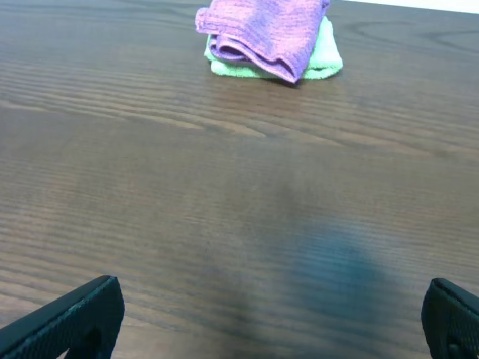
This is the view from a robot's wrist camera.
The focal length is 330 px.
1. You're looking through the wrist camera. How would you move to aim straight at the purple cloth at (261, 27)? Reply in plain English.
Needs 9 mm left and 63 mm up to point at the purple cloth.
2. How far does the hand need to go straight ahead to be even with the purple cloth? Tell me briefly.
Still 316 mm.
